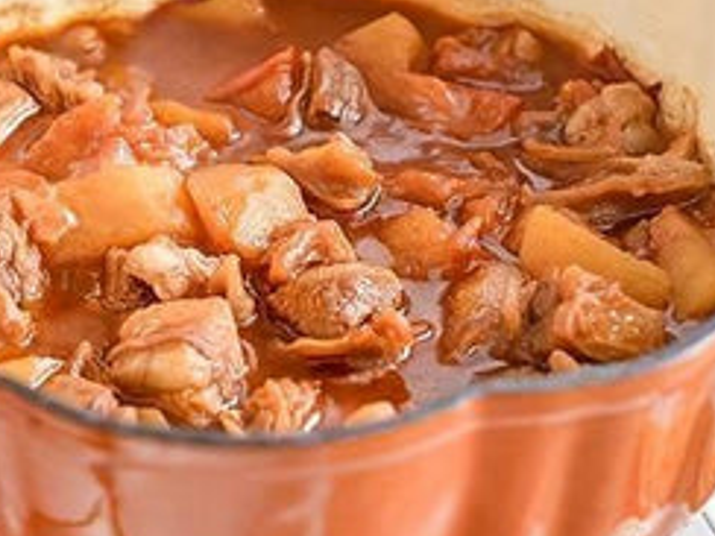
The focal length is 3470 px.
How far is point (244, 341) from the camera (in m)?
0.770
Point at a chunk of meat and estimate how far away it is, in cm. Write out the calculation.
Location: (628, 188)
Edges: (540, 203), (707, 174)
Size in pixels = √((707 - 540)² + (203 - 174)²) = 169 px
Real size ≈ 3.9 cm
Depth = focal length · real size / size in pixels = 3470 · 3.9 / 169 = 80.1 cm
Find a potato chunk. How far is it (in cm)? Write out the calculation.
Location: (587, 253)
Edges: (523, 226), (666, 291)
Size in pixels = √((666 - 523)² + (291 - 226)²) = 157 px
Real size ≈ 3.5 cm
Depth = focal length · real size / size in pixels = 3470 · 3.5 / 157 = 77.4 cm
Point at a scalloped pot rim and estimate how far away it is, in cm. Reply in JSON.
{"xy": [458, 396], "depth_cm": 66.9}
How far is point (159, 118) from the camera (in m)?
0.849
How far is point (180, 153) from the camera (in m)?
0.837
